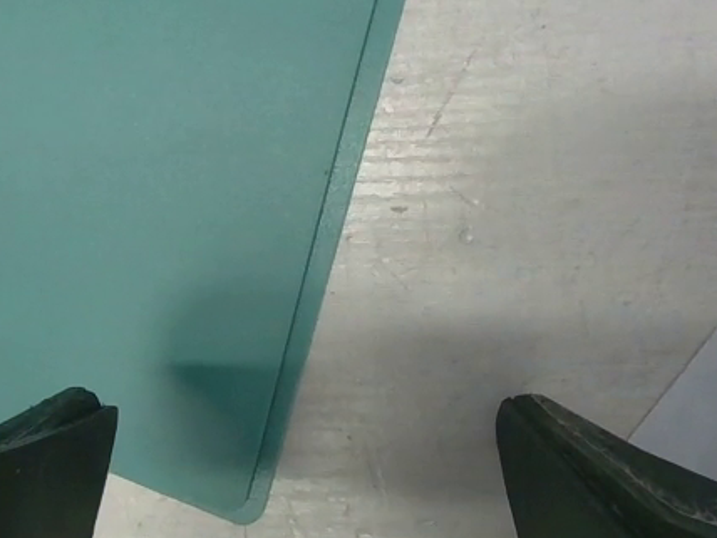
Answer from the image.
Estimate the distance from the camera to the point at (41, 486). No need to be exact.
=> Depth: 109 mm.
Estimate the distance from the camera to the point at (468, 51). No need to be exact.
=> Depth: 145 mm.
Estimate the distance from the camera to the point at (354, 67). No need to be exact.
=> Depth: 150 mm.
